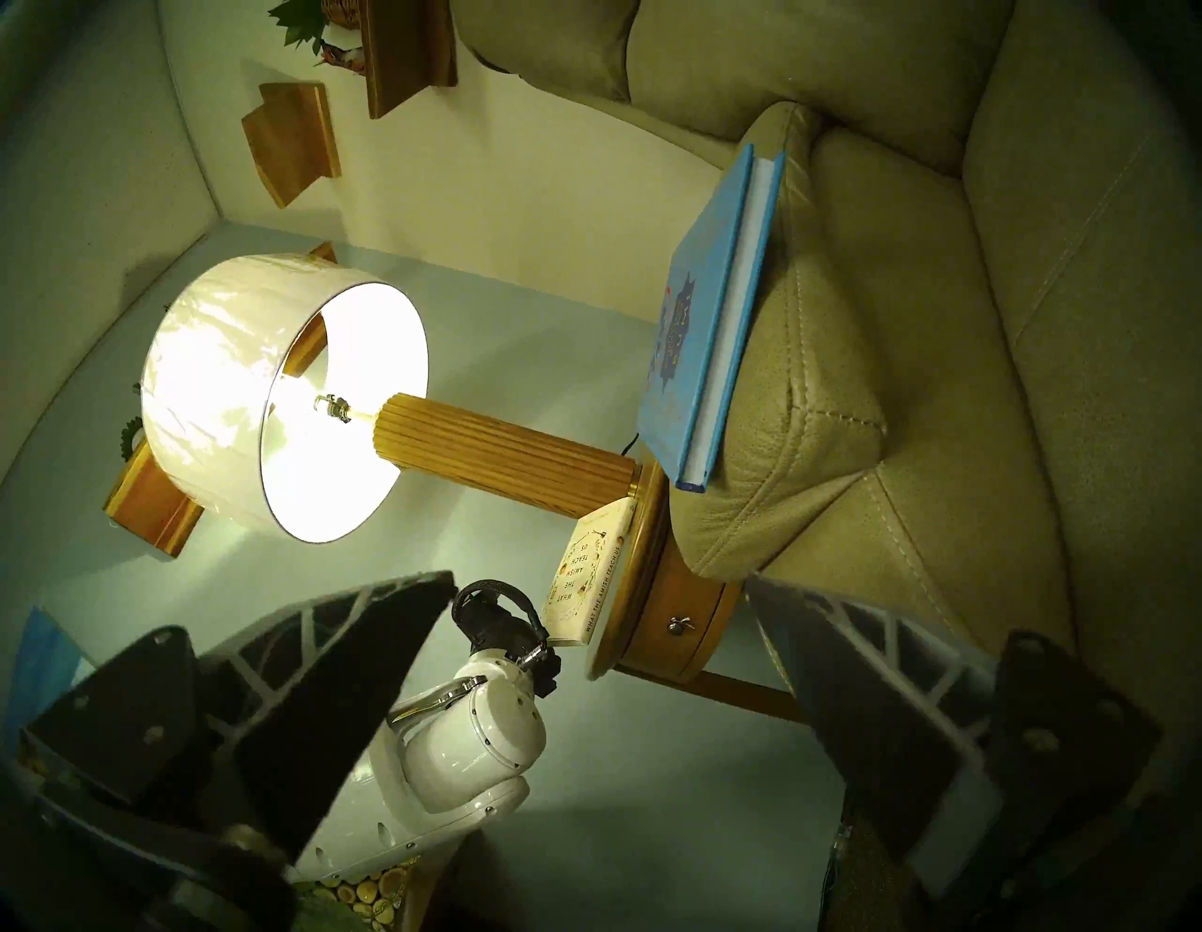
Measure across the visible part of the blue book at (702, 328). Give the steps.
Real size ≈ 15.9 cm
Edge pixels: (669, 479), (744, 145)
Apparent size = √((744 - 669)² + (479 - 145)²) = 342 px
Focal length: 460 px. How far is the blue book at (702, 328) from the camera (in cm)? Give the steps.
Distance from the camera = focal length · real size / apparent size = 460 · 15.9 / 342 = 21.4 cm
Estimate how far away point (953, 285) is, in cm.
25.3
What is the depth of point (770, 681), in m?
0.949
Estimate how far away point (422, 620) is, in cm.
10.0
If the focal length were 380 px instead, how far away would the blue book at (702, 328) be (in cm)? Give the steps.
Distance from the camera = focal length · real size / apparent size = 380 · 15.9 / 342 = 17.7 cm
